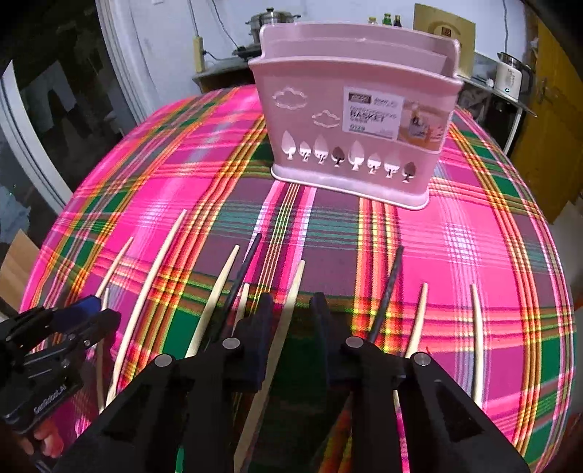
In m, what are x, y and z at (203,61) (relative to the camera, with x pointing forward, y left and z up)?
(0.874, 0.489, 1.032)

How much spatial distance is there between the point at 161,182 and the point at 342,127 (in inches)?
8.21

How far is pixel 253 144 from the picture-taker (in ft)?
0.797

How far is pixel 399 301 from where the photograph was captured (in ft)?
0.398

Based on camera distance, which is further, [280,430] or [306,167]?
[306,167]

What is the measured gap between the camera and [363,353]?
0.070 meters

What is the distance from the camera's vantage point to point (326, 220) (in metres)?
0.162

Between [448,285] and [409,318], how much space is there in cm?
3.9

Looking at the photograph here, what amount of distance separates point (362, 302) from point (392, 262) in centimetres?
3.5

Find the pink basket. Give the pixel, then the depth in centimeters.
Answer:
(349, 108), 12.2 centimeters

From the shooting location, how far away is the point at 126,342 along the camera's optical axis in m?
0.121

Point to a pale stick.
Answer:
(271,364)

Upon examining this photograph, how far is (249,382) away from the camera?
0.211 ft

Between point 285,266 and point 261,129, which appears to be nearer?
point 285,266

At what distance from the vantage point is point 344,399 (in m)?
0.095

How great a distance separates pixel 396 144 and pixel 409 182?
34 mm

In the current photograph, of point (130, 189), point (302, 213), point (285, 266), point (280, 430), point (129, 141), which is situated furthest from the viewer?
point (129, 141)

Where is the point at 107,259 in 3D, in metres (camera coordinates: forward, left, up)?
(0.170, 0.185, -0.016)

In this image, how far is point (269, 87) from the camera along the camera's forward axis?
0.129 m
